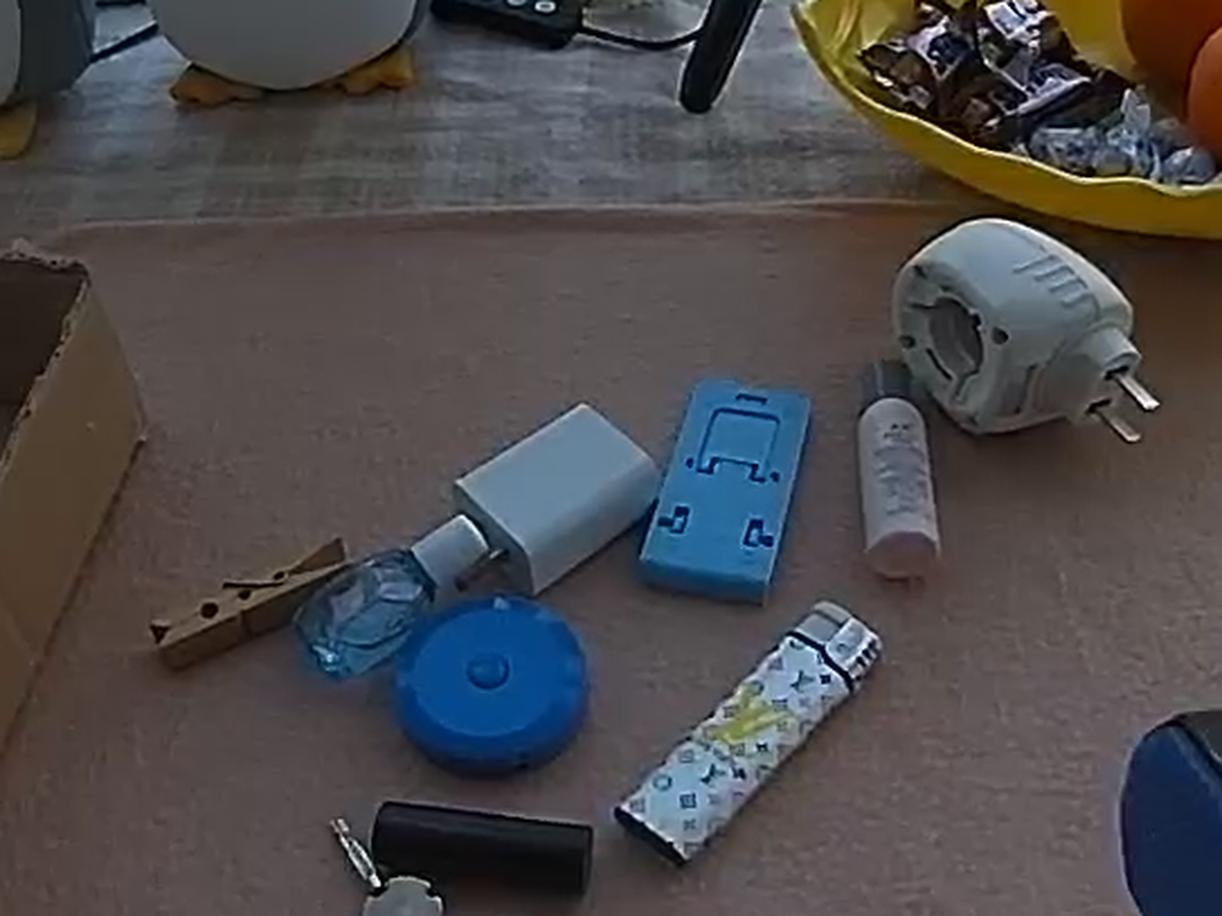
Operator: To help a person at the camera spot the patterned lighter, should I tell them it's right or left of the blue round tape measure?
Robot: Right
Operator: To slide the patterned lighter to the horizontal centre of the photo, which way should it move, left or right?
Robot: Left
